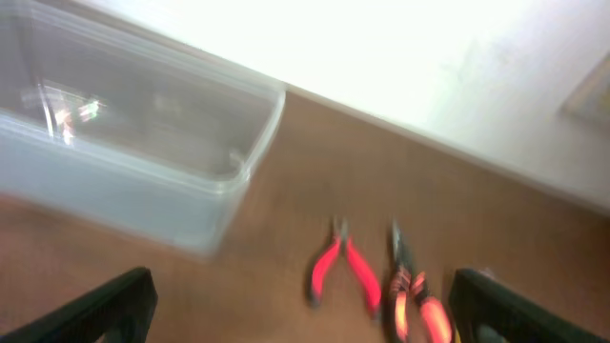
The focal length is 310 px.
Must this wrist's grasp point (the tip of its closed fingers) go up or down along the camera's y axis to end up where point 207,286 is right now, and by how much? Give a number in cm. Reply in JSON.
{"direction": "down", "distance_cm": 6.2}

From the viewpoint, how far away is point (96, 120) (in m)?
0.374

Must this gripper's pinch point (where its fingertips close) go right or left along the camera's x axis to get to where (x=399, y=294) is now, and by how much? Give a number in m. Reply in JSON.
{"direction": "right", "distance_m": 0.091}

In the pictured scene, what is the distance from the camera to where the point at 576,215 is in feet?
1.793

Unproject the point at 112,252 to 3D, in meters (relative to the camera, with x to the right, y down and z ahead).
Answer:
(-0.159, 0.069, 0.257)

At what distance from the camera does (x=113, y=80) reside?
376mm

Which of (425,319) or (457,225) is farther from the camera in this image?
(457,225)

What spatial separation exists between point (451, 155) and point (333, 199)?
0.323 meters

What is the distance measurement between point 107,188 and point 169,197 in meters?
0.052

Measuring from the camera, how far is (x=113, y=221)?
26.6cm

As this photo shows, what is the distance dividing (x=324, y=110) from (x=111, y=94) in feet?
1.117

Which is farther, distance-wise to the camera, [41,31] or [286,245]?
[41,31]

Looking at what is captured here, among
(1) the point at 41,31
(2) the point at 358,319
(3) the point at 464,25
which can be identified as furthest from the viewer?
(3) the point at 464,25

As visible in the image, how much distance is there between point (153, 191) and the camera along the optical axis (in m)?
0.224

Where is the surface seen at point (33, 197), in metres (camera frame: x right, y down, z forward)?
(-0.232, 0.024, 0.265)

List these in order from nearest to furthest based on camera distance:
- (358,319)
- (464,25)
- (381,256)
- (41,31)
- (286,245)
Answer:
(358,319) < (286,245) < (381,256) < (41,31) < (464,25)

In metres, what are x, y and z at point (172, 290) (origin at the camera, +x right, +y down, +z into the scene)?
(-0.105, 0.097, 0.248)

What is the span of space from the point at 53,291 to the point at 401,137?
538 mm

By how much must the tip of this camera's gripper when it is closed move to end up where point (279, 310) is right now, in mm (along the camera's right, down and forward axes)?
(-19, 83, 166)

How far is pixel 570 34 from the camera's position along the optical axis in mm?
480

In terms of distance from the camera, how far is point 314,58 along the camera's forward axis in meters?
0.593

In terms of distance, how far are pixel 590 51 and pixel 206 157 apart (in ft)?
2.000

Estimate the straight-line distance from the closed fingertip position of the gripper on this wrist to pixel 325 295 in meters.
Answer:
0.206

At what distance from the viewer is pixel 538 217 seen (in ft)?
1.646

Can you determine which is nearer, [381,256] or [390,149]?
[381,256]

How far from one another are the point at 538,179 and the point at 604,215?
0.405 ft

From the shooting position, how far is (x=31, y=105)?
0.363 metres
